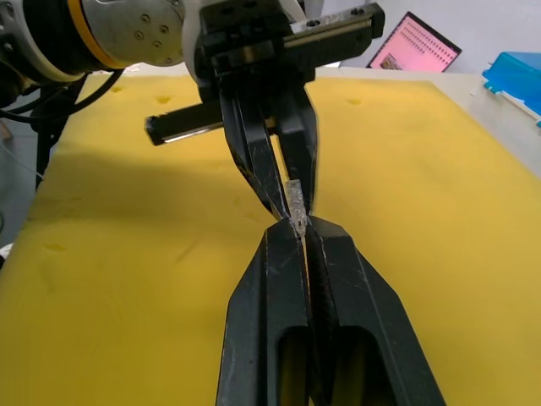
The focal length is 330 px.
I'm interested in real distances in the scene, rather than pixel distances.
pixel (x=285, y=260) / pixel (x=29, y=84) distance = 261 mm
estimated 3D distance, pixel (x=380, y=292) to pixel (x=4, y=269) = 247 mm
camera-to-pixel (x=7, y=287) distance = 206 mm
pixel (x=29, y=84) vs pixel (x=270, y=183) nearer = Pixel (x=270, y=183)
